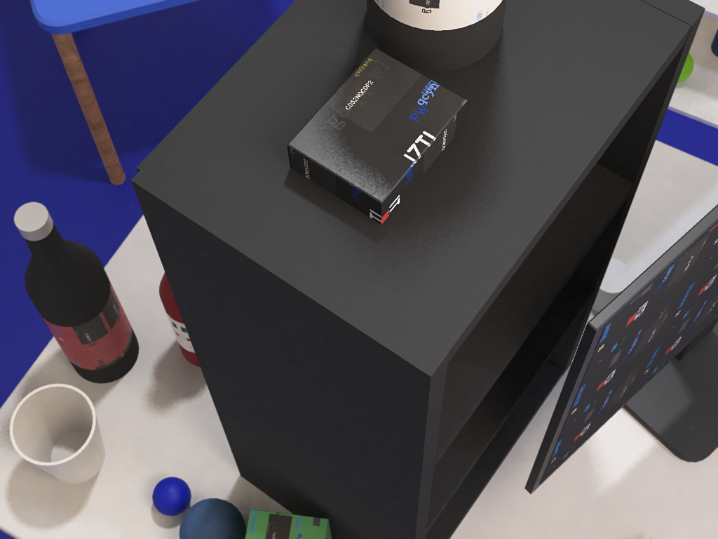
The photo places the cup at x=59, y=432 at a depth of 121.5 centimetres.
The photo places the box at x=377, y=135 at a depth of 66.2 centimetres.
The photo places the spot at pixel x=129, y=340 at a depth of 122.7 centimetres.
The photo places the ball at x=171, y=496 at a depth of 115.5 centimetres.
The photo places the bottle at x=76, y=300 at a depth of 108.7 centimetres.
